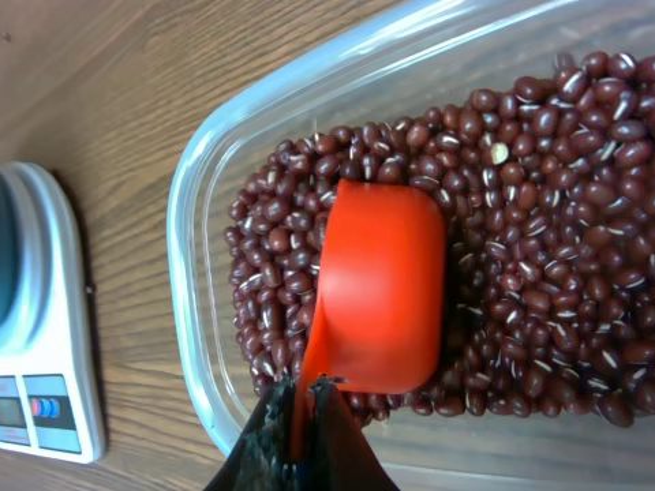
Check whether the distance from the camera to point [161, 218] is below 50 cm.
Yes.
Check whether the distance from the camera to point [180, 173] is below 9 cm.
No.
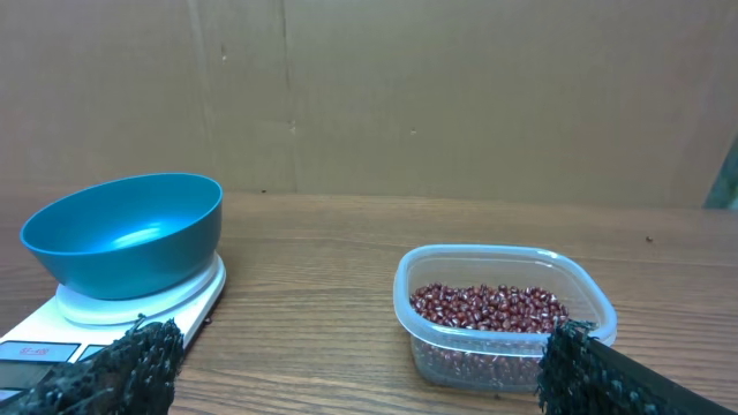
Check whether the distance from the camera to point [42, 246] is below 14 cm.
No.
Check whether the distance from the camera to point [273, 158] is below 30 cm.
No.
